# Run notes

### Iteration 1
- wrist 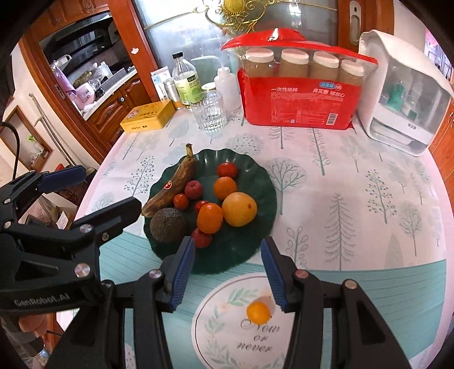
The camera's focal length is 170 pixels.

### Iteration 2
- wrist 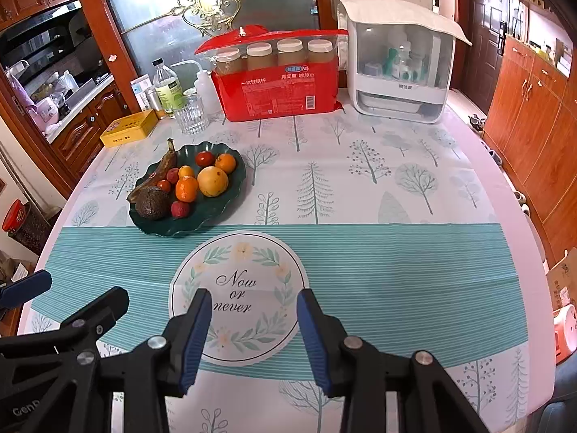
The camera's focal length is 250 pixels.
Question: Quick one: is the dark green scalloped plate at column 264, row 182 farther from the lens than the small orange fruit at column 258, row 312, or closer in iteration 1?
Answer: farther

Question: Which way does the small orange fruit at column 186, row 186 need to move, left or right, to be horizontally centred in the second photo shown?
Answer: right

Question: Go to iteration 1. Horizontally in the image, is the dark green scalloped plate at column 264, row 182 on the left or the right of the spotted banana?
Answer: right

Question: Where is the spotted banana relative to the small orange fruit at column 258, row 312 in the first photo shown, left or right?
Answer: left

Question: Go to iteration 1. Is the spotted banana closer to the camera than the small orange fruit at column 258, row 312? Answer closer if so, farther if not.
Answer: farther

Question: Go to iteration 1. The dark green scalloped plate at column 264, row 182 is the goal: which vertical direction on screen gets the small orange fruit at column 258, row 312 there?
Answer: up

